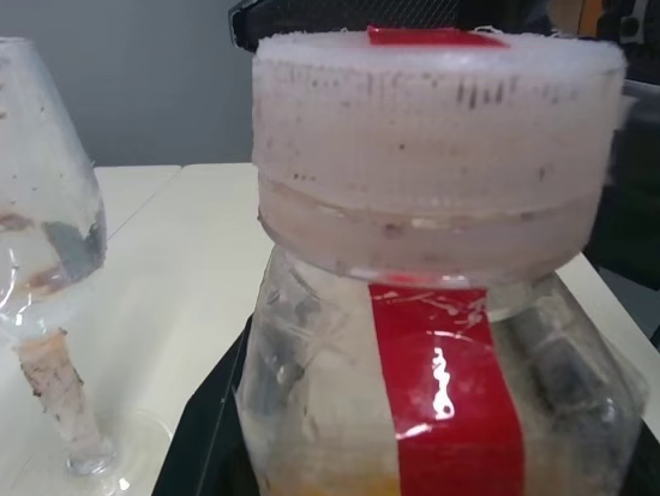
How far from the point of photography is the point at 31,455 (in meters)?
0.235

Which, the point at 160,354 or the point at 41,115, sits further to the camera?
the point at 160,354

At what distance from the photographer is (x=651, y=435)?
0.062 meters

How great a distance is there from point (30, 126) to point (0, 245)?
3.9 centimetres

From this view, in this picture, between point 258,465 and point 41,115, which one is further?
point 41,115

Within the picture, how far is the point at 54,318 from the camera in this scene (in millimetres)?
177

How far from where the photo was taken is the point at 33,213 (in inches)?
6.35

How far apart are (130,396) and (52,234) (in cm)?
13.3

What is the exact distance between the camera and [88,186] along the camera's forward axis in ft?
0.567

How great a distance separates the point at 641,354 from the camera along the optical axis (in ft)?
0.917

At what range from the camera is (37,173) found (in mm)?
158

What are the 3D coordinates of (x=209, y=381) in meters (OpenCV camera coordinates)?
(-0.018, 0.020, 0.072)

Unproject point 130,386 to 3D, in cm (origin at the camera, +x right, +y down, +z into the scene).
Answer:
(-11.5, 8.0, 27.4)

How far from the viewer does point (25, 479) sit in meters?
0.224

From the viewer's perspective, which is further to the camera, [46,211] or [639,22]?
[46,211]

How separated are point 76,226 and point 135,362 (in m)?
0.147

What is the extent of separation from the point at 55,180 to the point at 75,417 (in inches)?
4.16
